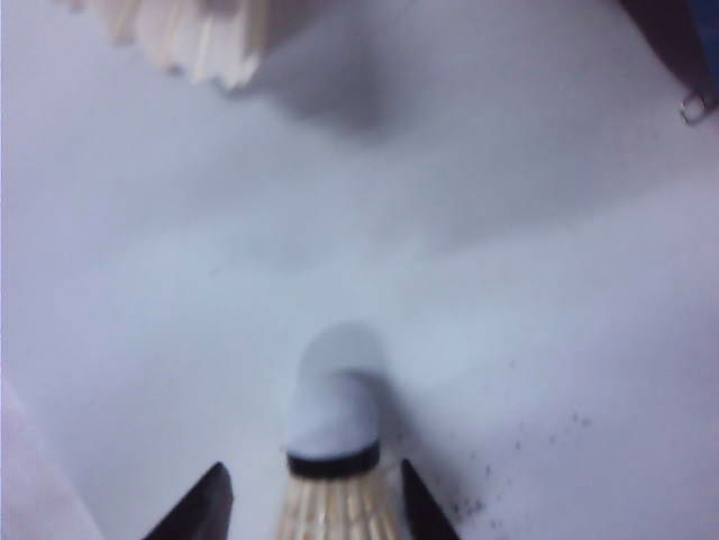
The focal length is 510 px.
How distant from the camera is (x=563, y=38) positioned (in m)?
0.139

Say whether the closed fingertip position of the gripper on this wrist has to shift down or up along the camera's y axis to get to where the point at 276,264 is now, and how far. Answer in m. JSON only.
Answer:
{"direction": "up", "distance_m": 0.038}

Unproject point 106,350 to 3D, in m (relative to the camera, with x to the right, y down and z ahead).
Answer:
(-0.074, 0.023, 0.146)

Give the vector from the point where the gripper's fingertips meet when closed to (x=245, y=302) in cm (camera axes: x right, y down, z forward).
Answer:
(-2.6, -2.7, 5.1)

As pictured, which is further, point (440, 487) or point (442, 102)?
point (440, 487)

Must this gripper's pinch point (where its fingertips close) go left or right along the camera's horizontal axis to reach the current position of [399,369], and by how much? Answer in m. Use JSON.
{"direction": "right", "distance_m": 0.019}

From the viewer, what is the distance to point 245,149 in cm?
13.6

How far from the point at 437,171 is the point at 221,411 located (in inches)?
3.78

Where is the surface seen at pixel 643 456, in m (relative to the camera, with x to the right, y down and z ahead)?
(0.096, 0.065, 0.179)

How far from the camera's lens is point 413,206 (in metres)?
0.146

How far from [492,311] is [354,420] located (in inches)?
2.12

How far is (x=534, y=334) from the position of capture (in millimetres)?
161

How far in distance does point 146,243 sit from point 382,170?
0.222ft

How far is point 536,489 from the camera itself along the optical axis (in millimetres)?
177

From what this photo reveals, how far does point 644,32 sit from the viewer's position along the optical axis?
0.140 meters

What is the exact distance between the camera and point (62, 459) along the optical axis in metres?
0.154

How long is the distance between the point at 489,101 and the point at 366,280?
60 mm

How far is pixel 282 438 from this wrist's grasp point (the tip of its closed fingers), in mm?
69

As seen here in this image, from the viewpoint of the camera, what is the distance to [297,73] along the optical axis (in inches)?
5.23

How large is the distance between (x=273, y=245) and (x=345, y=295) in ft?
0.083

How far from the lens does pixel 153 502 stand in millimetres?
162

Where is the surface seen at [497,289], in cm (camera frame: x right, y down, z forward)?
(4.0, 0.7, 15.6)

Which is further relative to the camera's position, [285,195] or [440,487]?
[440,487]

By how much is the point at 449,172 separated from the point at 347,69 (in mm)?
39

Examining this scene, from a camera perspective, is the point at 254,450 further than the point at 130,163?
Yes
